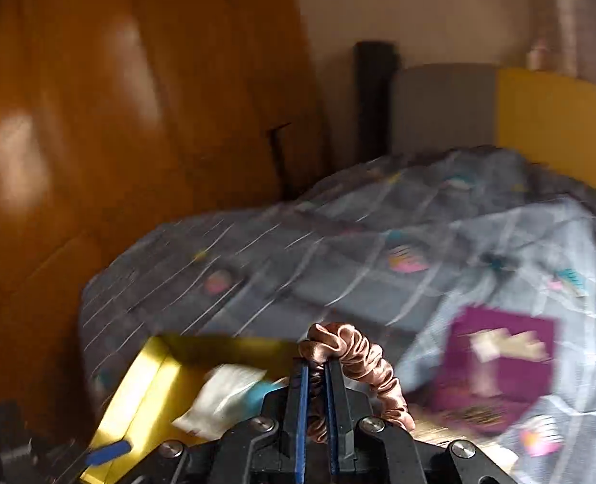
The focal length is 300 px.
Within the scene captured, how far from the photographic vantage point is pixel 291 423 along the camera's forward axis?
0.239ft

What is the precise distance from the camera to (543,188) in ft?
1.886

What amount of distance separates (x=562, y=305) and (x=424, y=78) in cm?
79.8

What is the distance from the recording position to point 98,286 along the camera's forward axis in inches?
29.06

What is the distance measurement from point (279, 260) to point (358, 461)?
49.9 cm

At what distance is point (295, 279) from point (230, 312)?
130mm

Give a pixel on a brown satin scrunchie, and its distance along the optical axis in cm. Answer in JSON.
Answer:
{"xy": [363, 361], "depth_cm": 11.8}

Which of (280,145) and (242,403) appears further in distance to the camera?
(280,145)

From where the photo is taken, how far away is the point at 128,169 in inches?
32.94

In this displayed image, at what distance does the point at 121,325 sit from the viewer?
1.804 feet

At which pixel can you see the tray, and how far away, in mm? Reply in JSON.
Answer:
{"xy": [143, 385], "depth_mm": 380}

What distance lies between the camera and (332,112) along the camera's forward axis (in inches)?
54.58

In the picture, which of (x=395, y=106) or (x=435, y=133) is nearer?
(x=435, y=133)

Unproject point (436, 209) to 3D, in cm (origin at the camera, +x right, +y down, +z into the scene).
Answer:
(28.8, -7.5, 57.1)

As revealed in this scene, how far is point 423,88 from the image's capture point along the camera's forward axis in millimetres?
813

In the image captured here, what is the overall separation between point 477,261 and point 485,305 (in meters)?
0.103

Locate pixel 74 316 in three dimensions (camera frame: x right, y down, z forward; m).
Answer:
(-0.755, 0.211, 0.752)

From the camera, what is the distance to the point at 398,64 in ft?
3.117

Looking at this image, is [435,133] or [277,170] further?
[277,170]
